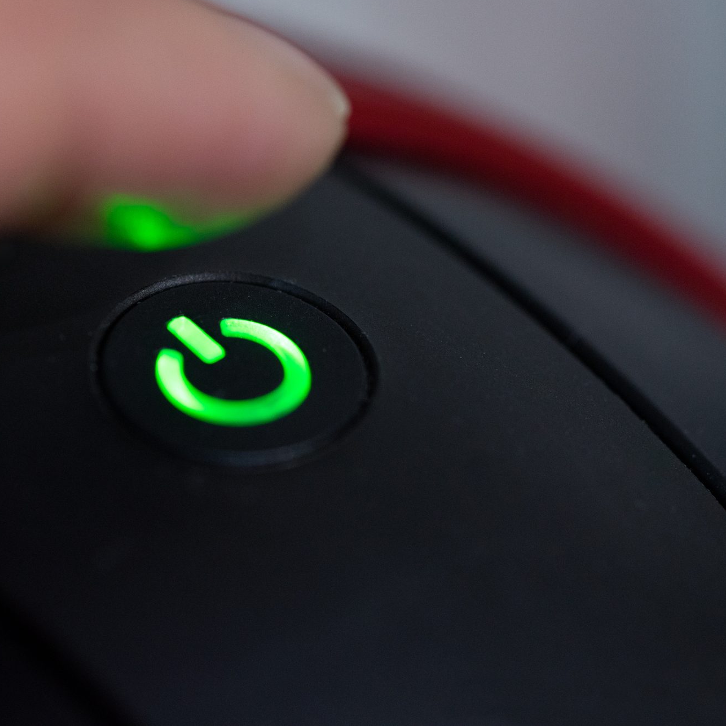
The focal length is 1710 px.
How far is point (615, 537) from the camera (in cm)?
10.8
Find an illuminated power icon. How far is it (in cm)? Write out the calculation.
Location: (215, 354)
Endpoints: (157, 364), (309, 384)
Apparent size = √((309 - 157)² + (384 - 364)²) = 153 px
True size ≈ 1.0 cm
Depth = focal length · true size / apparent size = 1710 · 1.0 / 153 = 11.2 cm
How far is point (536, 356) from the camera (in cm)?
12.1
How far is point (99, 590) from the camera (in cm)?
10.0
